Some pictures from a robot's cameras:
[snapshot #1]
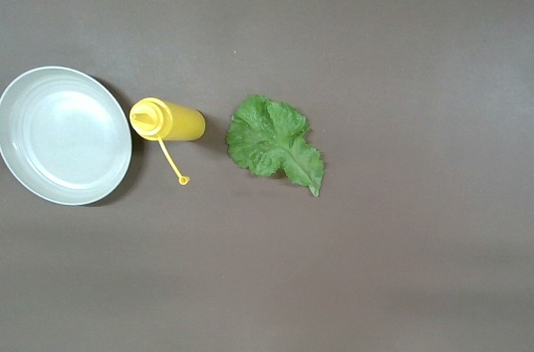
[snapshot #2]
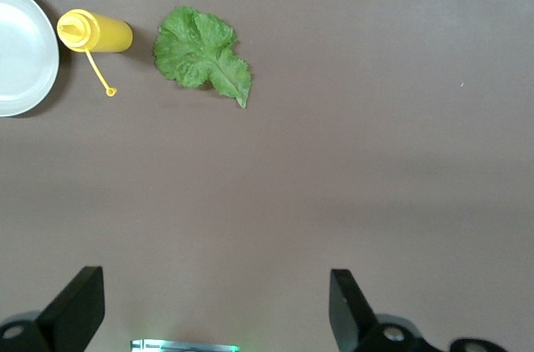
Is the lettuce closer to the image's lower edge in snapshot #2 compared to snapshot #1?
no
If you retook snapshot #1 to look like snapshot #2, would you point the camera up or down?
down
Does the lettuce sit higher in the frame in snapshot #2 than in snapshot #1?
yes
